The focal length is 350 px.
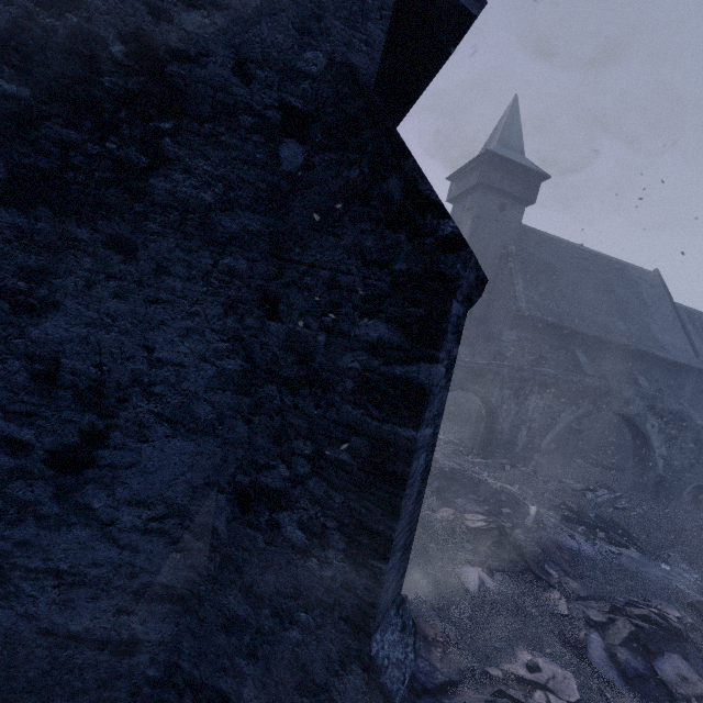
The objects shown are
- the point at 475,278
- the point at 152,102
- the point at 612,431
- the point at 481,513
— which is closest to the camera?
the point at 475,278

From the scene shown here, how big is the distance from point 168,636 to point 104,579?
29.2 inches

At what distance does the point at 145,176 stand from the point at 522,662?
737cm

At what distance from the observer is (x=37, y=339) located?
251 centimetres

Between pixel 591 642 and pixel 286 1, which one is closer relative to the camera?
pixel 286 1

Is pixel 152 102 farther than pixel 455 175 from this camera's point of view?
No

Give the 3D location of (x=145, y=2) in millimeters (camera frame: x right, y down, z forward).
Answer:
(-1392, -2356, 2375)

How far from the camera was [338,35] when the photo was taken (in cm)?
263

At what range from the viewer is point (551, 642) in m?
5.57

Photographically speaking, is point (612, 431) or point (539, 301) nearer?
point (539, 301)

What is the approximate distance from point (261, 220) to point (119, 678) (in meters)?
3.94

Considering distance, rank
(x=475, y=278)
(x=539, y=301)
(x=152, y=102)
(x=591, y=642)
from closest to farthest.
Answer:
(x=475, y=278), (x=152, y=102), (x=591, y=642), (x=539, y=301)

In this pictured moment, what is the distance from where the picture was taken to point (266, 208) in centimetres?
269

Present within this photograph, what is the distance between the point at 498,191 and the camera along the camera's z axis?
65.6ft

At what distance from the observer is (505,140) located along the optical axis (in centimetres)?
2064

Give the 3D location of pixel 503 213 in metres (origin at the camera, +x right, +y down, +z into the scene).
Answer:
(8.75, -7.93, 20.22)

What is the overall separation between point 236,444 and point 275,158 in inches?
88.1

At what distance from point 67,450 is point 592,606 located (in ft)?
28.2

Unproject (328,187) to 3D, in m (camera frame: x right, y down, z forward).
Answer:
(-0.16, -1.18, 2.53)

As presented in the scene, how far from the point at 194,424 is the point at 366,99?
8.88ft

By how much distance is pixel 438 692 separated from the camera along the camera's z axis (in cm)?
417

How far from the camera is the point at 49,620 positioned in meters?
2.77

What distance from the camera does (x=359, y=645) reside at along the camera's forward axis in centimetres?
232
